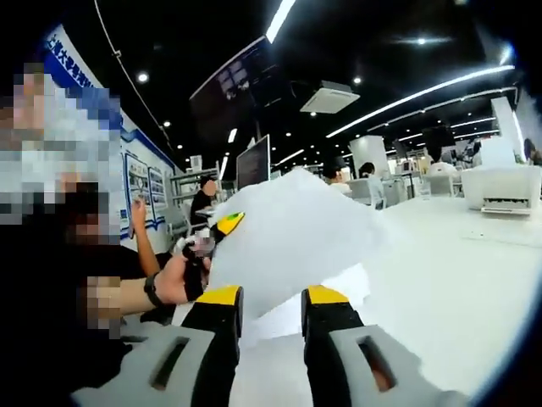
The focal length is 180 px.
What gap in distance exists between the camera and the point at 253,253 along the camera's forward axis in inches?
8.81

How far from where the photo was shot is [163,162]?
12.859 ft

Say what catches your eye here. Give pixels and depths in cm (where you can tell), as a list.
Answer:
- white table [457, 271]
- papers [288, 242]: 21.7 cm

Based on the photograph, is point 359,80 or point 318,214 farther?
point 359,80

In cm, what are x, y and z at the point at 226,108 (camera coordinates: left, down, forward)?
(21.7, -46.6, 75.0)

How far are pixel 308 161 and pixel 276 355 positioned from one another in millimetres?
5367

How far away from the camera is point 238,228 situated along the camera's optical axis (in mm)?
272

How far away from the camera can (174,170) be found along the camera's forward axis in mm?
4890

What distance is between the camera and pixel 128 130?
6.285 ft

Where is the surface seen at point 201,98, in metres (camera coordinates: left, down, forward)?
(0.383, -0.588, 0.799)

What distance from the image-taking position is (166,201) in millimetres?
3798

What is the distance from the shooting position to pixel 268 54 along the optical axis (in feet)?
1.744

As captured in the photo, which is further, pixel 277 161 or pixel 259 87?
pixel 277 161

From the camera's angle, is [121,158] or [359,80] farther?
[359,80]

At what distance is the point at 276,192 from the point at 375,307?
0.225m

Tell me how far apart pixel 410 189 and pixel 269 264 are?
3737mm

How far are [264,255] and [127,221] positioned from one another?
2.482 m

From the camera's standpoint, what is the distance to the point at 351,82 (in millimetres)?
2558
